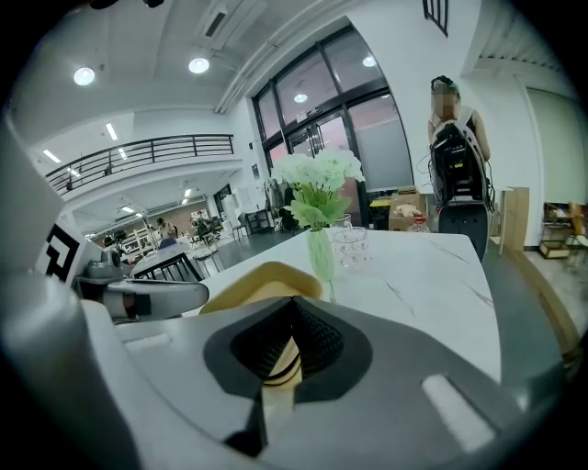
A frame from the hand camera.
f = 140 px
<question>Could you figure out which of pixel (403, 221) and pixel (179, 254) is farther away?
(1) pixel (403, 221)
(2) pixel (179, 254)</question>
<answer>1</answer>
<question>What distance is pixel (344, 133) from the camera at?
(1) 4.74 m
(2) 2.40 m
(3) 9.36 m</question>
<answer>2</answer>
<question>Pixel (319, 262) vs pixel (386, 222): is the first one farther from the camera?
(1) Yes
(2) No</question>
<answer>2</answer>
